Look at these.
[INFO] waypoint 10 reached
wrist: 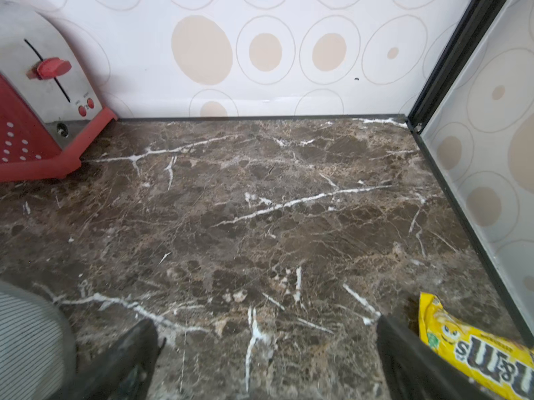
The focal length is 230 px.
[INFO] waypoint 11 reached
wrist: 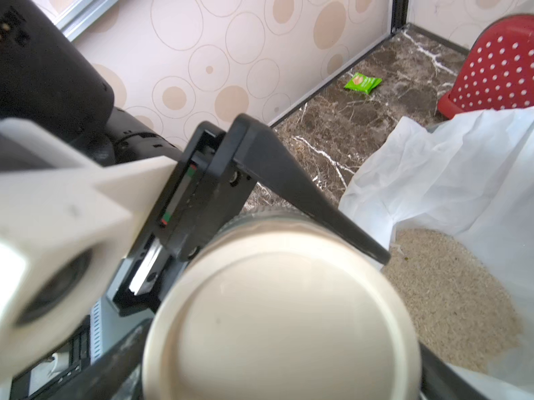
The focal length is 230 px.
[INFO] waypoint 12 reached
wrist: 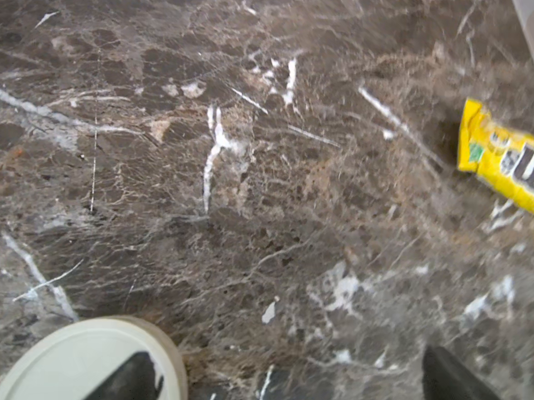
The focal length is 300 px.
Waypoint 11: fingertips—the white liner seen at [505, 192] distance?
30.8 cm

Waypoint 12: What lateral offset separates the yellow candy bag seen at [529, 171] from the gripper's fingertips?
right by 16.5 cm

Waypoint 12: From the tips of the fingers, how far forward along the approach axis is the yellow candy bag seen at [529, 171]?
13.4 cm

